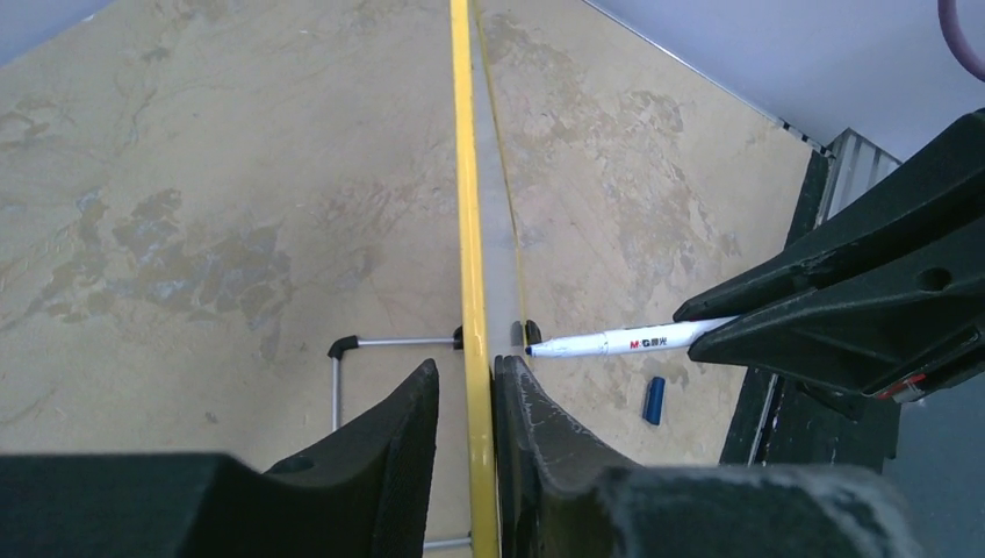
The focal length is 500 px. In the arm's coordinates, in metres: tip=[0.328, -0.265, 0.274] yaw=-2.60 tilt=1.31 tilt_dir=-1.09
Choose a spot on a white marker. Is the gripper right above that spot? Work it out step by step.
White marker: pixel (671, 336)
Where the gripper would land: (473, 365)
Gap right in the image ≈ 0.080 m
Gap up in the image ≈ 0.022 m
Image right, in the arm's axes = (cos(yaw), sin(yaw)) = (cos(-2.60), sin(-2.60)) = (-0.857, -0.516)
Image up, in the arm's axes = (-sin(yaw), cos(yaw)) = (0.516, -0.857)
Move = gap right · image right + gap up · image up = 0.080 · (-0.857, -0.516) + 0.022 · (0.516, -0.857) = (-0.057, -0.060) m
New position = tip + move = (0.328, -0.265) + (-0.057, -0.060) = (0.271, -0.325) m
Distance to move = √((-0.057)² + (-0.060)²) = 0.083 m
Lined up (within 0.02 m)? 0.083 ≥ 0.02, so no
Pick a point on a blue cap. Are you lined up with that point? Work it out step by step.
Blue cap: pixel (654, 390)
Where the gripper would land: (473, 365)
Gap right in the image ≈ 0.203 m
Gap up in the image ≈ 0.067 m (measured in the arm's xy plane; from this camera angle, the point appears below the landing spot)
Image right, in the arm's axes = (cos(yaw), sin(yaw)) = (cos(-2.60), sin(-2.60)) = (-0.857, -0.516)
Image up, in the arm's axes = (-sin(yaw), cos(yaw)) = (0.516, -0.857)
Move = gap right · image right + gap up · image up = 0.203 · (-0.857, -0.516) + 0.067 · (0.516, -0.857) = (-0.139, -0.162) m
New position = tip + move = (0.328, -0.265) + (-0.139, -0.162) = (0.189, -0.427) m
Distance to move = √((-0.139)² + (-0.162)²) = 0.213 m
Lined up (within 0.02 m)? 0.213 ≥ 0.02, so no
